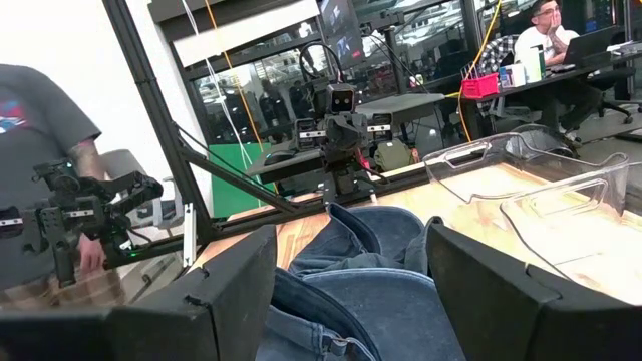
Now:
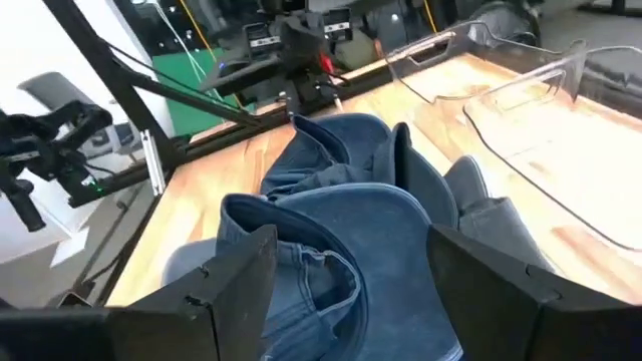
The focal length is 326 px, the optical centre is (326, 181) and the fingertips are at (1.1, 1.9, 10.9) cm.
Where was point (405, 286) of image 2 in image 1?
out of view
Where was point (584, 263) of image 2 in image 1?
out of view
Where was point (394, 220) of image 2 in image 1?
[424, 313]
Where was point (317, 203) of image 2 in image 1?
[344, 284]
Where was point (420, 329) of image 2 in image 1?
out of view
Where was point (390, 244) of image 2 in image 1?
[420, 340]
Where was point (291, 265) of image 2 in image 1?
[310, 349]
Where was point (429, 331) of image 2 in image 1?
out of view
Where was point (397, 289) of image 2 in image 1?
out of view
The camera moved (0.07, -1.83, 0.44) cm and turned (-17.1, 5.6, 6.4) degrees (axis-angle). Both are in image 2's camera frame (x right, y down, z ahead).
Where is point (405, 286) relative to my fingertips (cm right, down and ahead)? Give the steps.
Same point in image 1: out of view, so can't triangulate
Estimated depth ≈ 27.4 cm
Right of the camera = (x - centre x) * depth / focal length = (405 - 326) * 27.4 / 326 = 6.6 cm
Down from the camera = (y - centre y) * depth / focal length = (286 - 181) * 27.4 / 326 = 8.8 cm
Offset = (right, down, depth) - fingertips = (6.6, 8.8, 27.4) - (1.1, 1.9, 10.9) = (5.5, 6.9, 16.5) cm
Would closing now pinch that exact spot? no
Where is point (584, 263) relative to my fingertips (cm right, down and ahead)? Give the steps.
Same point in image 1: out of view, so can't triangulate
Estimated depth ≈ 27.2 cm
Right of the camera ≈ 21.9 cm
Down from the camera ≈ 6.9 cm
Offset = (right, down, depth) - fingertips = (21.9, 6.9, 27.2) - (1.1, 1.9, 10.9) = (20.8, 5.0, 16.3) cm
Would closing now pinch that exact spot? no
